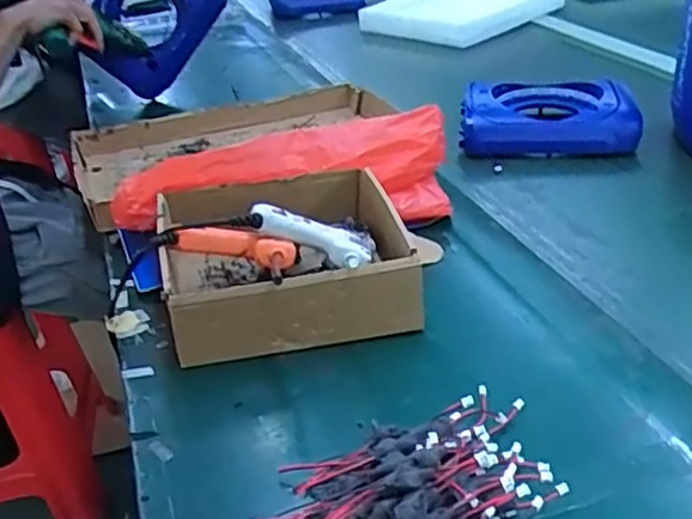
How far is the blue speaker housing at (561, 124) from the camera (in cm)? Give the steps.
Edge pixels: (460, 120), (642, 117)
Real size ≈ 24.8 cm
Apparent size = √((642 - 460)² + (120 - 117)²) = 182 px
Focal length ≈ 730 px
Depth = focal length · real size / apparent size = 730 · 24.8 / 182 = 99.5 cm
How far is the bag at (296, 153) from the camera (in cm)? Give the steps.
Edge pixels: (111, 218), (443, 157)
Real size ≈ 35.6 cm
Apparent size = √((443 - 111)² + (218 - 157)²) = 338 px
Depth = focal length · real size / apparent size = 730 · 35.6 / 338 = 76.9 cm
